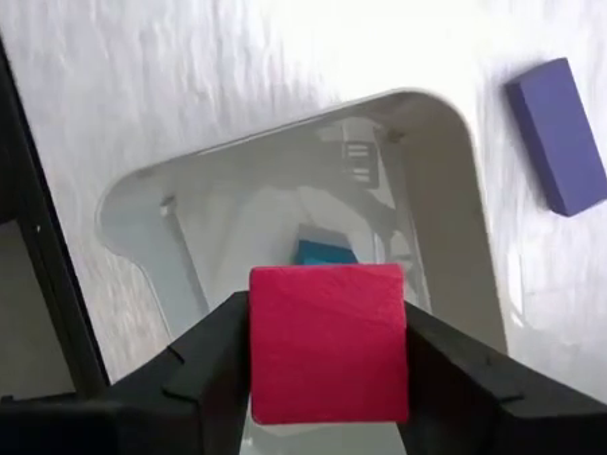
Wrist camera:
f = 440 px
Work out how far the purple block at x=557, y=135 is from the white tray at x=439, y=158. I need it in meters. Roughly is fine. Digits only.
0.08

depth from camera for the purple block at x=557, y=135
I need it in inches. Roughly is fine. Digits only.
8

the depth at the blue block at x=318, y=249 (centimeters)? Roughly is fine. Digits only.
24

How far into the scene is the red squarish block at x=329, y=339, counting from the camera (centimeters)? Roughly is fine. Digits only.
8

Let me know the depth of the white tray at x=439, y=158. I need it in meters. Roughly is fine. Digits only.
0.18

